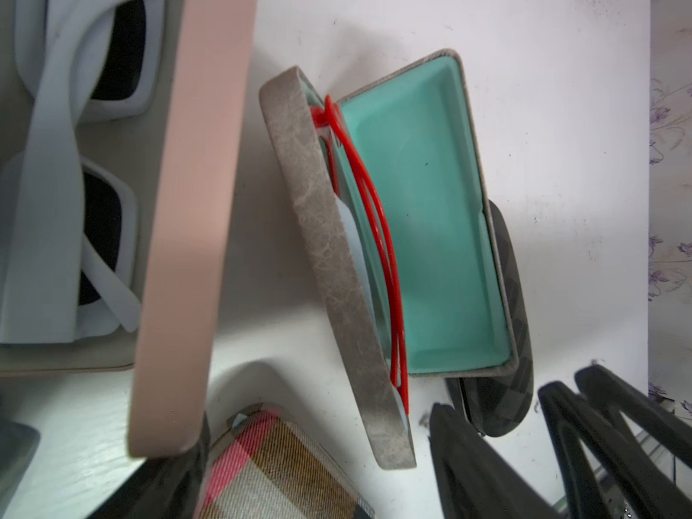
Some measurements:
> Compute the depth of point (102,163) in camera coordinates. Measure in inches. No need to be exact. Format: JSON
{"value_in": 4}
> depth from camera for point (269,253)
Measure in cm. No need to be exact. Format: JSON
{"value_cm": 15}
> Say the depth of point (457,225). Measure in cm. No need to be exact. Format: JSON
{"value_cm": 15}
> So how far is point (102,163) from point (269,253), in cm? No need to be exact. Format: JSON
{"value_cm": 8}
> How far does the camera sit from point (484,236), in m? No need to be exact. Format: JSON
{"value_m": 0.14}
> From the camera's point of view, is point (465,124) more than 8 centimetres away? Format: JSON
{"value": true}
